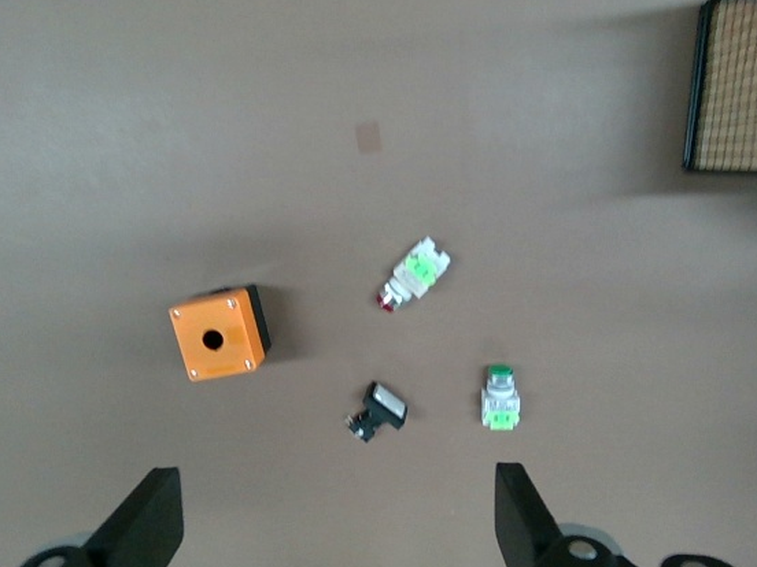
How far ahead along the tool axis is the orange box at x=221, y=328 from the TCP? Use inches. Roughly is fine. 14 inches along the approach axis.
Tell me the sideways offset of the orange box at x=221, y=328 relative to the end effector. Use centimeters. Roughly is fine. From here, 14 centimeters to the left.
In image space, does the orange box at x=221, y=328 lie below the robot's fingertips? No.
